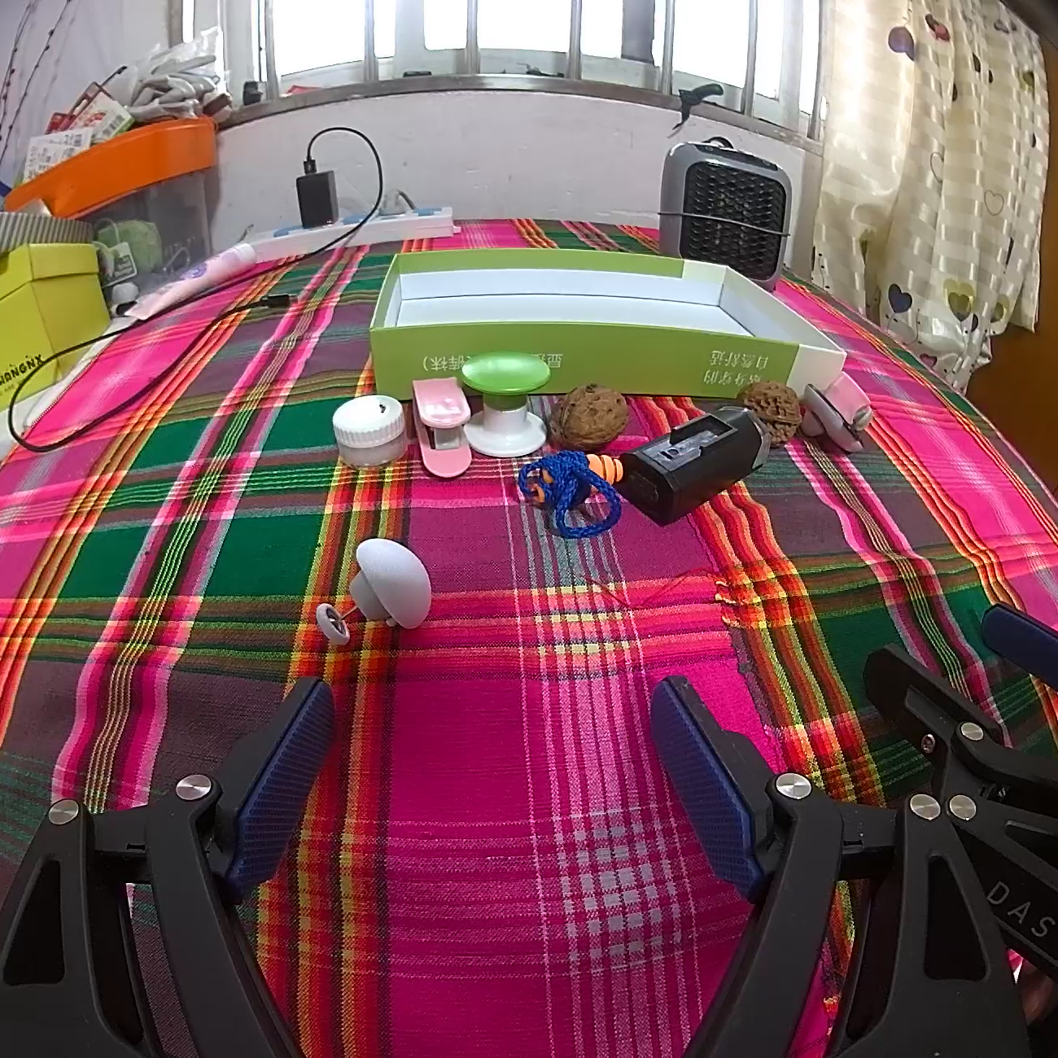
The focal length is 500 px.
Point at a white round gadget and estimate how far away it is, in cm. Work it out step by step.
Pixel: (391, 585)
Opposite edges: (359, 544), (377, 619)
Size in pixels = √((377 - 359)² + (619 - 544)²) = 77 px
Actual size ≈ 1.9 cm
Depth = focal length · actual size / size in pixels = 500 · 1.9 / 77 = 12.3 cm
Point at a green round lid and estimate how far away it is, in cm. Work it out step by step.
Pixel: (491, 373)
Opposite edges: (461, 373), (550, 373)
Size in pixels = 550 - 461 = 89 px
Actual size ≈ 3.3 cm
Depth = focal length · actual size / size in pixels = 500 · 3.3 / 89 = 18.5 cm
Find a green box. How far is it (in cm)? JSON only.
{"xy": [649, 332], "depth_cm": 19.3}
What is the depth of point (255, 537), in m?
0.16
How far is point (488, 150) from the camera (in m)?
0.52
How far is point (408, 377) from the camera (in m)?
0.20
